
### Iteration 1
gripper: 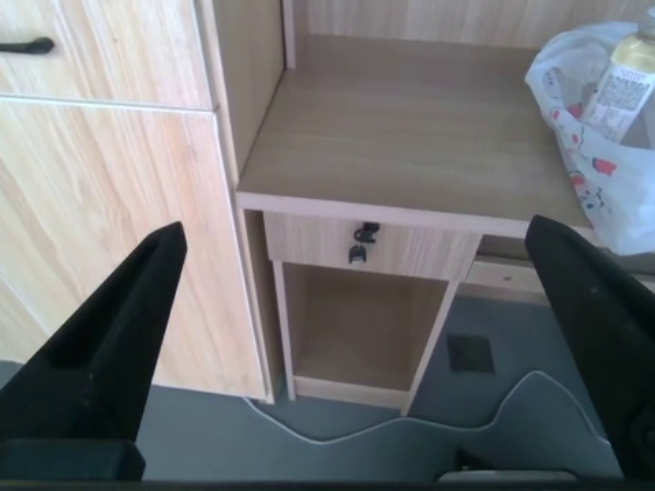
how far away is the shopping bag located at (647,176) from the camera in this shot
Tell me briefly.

0.444 metres.

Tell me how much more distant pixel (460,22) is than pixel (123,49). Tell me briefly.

0.344 metres.

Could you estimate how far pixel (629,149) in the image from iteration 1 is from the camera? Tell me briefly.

Close to 0.457 metres.


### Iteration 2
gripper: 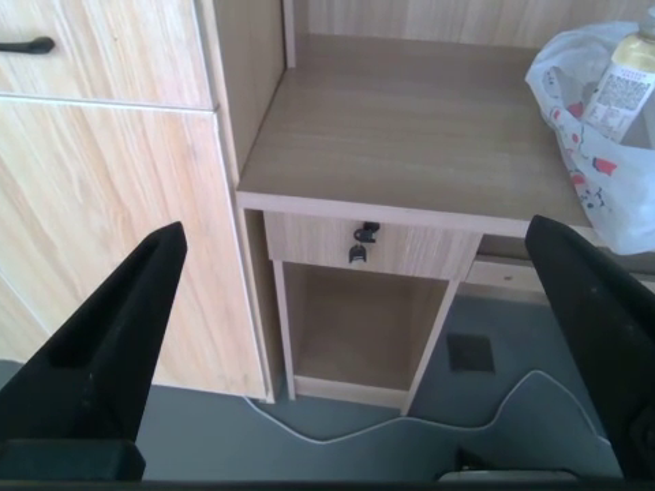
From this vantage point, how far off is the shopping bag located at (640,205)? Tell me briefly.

Maybe 0.454 metres.

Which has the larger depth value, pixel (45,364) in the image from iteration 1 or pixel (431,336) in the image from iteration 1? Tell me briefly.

Pixel (431,336) in the image from iteration 1, by depth.


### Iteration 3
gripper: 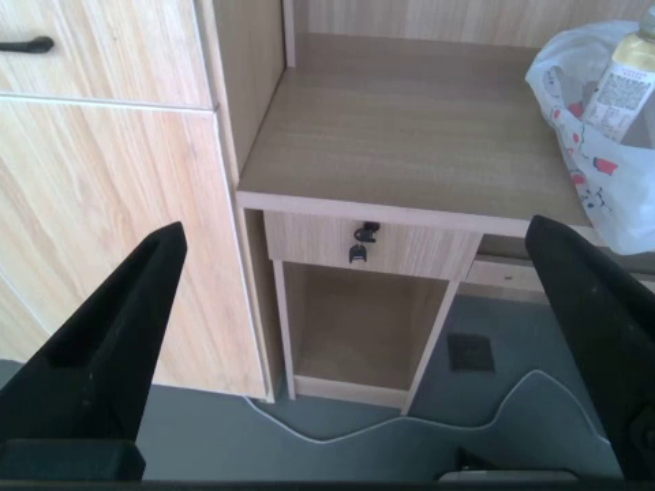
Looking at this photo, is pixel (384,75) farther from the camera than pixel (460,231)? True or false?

true


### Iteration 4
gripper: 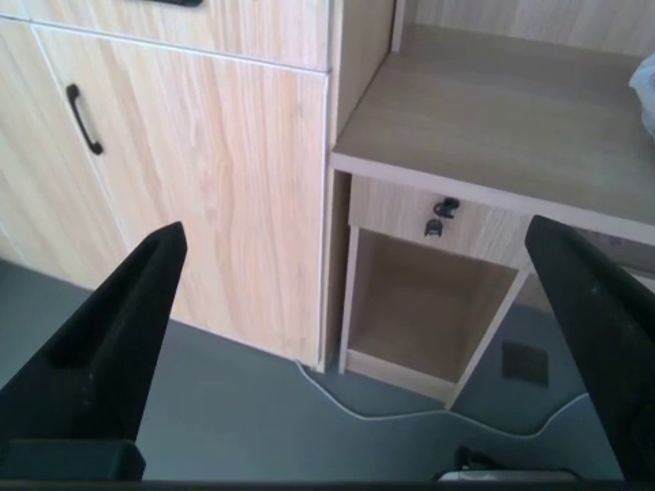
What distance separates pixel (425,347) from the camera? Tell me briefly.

0.976 metres from the camera.

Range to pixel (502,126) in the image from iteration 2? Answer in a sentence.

I'd say 0.639 metres.

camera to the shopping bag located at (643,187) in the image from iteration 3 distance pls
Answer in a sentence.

The shopping bag located at (643,187) in the image from iteration 3 sits about 0.449 metres away.

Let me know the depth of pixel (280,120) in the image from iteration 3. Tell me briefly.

Close to 0.626 metres.

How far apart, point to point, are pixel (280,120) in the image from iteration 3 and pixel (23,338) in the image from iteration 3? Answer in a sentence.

My estimate is 0.644 metres.

